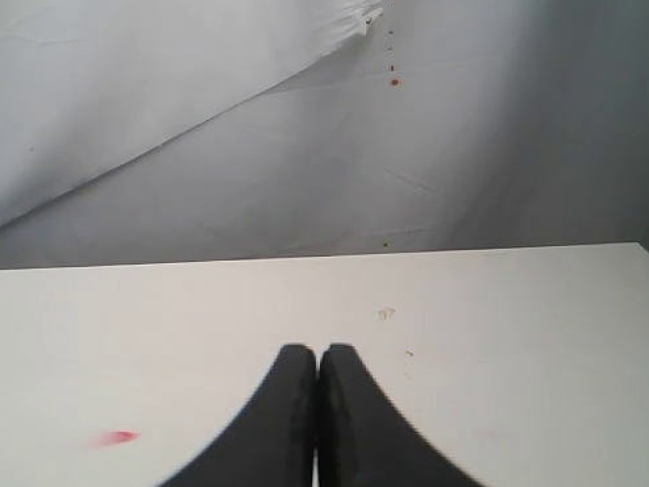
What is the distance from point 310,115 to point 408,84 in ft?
0.481

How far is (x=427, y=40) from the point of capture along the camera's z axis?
2.970 feet

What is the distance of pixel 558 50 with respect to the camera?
3.008 feet

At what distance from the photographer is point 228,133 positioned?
0.941 meters

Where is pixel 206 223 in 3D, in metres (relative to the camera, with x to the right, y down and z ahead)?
(-0.184, -0.032, 1.002)

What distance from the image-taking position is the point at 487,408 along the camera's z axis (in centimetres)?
47.0

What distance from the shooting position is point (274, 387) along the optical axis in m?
0.096

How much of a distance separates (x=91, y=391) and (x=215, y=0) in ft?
1.856

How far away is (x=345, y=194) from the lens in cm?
98.9

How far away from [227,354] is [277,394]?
1.515 feet

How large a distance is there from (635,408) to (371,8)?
603mm

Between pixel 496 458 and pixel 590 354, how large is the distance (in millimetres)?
154

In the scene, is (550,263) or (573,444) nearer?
(573,444)

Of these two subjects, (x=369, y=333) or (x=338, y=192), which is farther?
(x=338, y=192)

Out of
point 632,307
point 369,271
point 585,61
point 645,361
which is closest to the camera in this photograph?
point 645,361

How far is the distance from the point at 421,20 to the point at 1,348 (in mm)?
661

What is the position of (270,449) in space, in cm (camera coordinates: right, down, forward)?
(-0.7, 2.5, 7.9)

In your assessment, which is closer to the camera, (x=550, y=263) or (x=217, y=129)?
(x=550, y=263)

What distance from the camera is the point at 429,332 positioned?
56.3 cm

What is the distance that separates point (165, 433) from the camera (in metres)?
0.457

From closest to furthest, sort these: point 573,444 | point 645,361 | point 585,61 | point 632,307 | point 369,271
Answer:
point 573,444
point 645,361
point 632,307
point 369,271
point 585,61

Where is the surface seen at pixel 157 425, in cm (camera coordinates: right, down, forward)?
(-12.0, 13.1, 46.5)

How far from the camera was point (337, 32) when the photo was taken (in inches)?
34.67
